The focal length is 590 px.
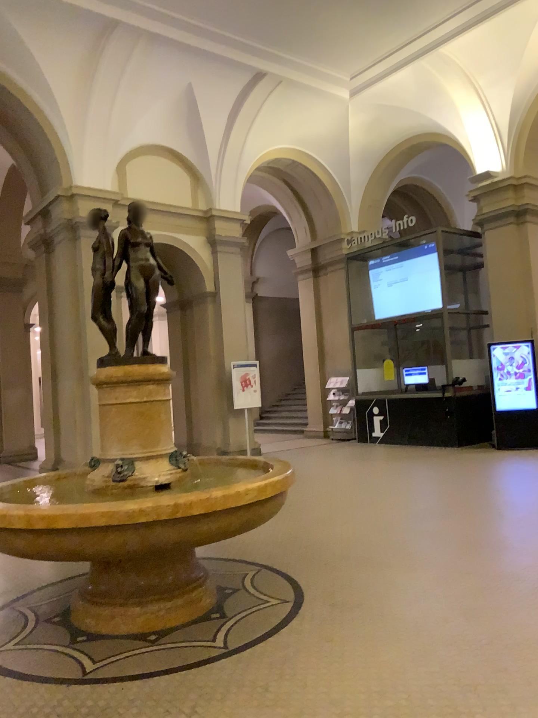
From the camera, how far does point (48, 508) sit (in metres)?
2.89

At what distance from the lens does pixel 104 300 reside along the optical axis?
375 cm

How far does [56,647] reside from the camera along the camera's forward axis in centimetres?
313

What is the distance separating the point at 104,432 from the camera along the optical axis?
11.8 ft

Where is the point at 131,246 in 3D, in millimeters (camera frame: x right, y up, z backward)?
(-856, 656, -3742)

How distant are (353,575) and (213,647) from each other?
1260 mm

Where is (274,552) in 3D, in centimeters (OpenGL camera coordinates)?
(5, -152, -449)

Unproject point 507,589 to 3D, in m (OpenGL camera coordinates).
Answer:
(1.42, -1.41, -3.53)

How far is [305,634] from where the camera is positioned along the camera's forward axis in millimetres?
3092

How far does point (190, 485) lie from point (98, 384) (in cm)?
85

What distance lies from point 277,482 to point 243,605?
2.62ft

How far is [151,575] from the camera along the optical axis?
351 centimetres

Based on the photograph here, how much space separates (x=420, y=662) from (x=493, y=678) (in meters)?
0.32

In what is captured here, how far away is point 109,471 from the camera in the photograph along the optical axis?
3.52 metres

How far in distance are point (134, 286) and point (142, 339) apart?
338mm

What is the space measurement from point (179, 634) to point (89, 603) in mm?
581

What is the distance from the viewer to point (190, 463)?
405 centimetres

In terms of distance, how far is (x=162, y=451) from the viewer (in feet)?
12.2
